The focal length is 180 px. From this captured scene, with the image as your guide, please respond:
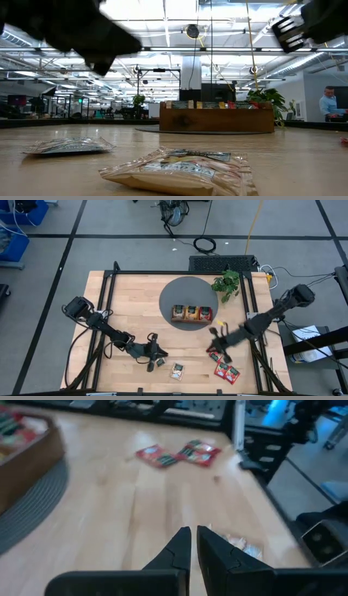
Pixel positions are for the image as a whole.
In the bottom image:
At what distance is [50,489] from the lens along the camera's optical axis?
25.0 centimetres

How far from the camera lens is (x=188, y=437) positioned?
0.469 metres

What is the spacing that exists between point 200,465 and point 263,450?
32.4 centimetres

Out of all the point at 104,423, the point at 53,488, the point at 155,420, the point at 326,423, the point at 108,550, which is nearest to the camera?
the point at 108,550

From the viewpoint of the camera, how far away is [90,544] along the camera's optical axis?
0.644 ft

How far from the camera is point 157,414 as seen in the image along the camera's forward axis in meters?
0.507

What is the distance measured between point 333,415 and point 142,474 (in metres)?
4.252

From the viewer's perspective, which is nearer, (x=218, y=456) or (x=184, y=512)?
(x=184, y=512)

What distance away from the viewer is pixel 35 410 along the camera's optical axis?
0.456m

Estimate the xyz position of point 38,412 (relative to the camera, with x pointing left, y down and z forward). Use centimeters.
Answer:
(35.1, -22.3, 44.7)

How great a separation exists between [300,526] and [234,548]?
0.670 metres

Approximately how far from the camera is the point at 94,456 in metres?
0.331

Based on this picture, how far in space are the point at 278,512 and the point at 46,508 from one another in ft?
1.122

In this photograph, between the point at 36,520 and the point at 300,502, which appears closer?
the point at 36,520

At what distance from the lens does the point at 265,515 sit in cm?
27.7

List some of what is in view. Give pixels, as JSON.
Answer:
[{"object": "pale sachets", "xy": [239, 544]}]

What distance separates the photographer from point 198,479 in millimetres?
326

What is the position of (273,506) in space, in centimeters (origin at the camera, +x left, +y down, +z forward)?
(-16.7, 1.2, 29.8)
